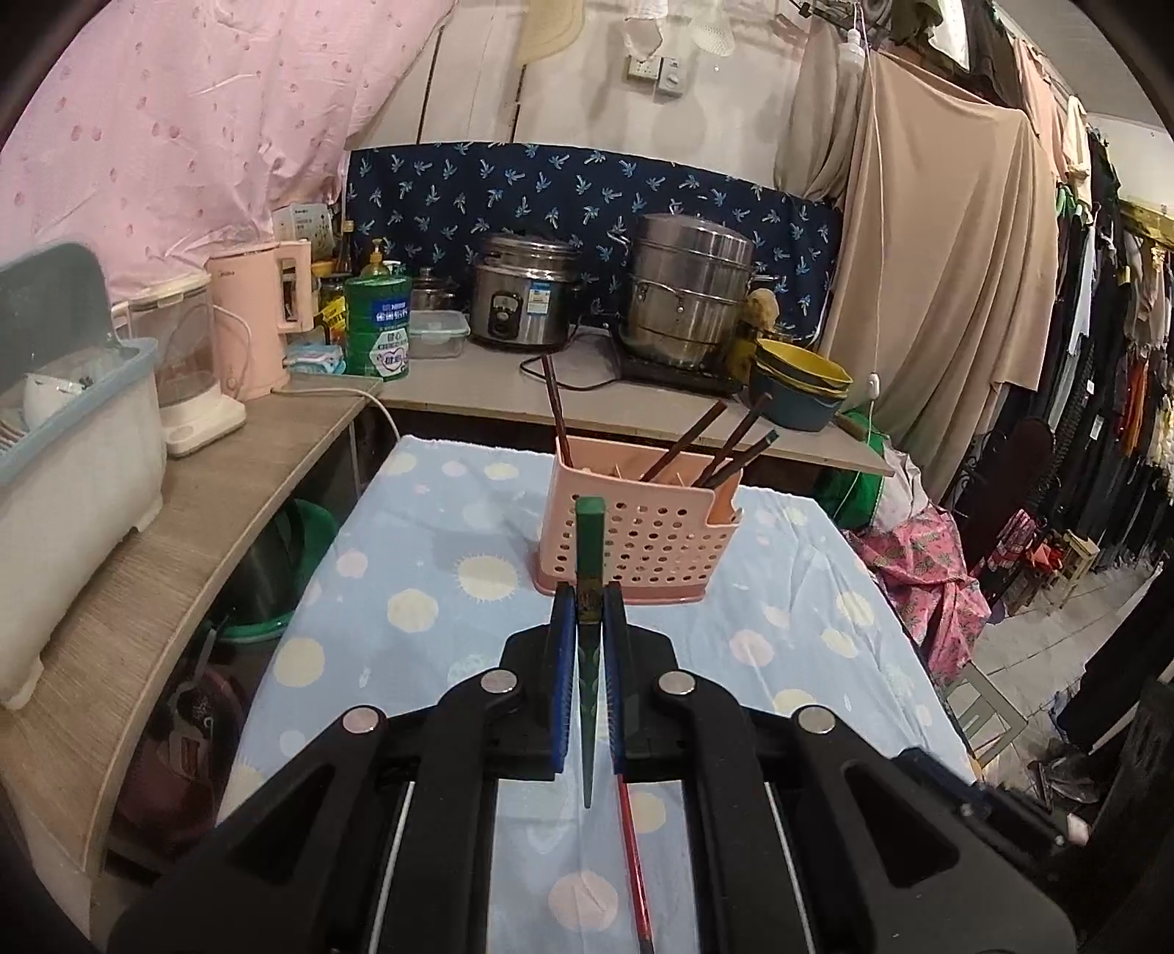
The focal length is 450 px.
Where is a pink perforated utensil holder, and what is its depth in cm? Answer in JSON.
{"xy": [670, 531], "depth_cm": 40.1}
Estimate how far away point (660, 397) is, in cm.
90.0
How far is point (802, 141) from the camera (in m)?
0.959
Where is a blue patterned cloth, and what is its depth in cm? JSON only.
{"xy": [434, 200], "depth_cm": 102.2}
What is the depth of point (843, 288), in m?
1.042
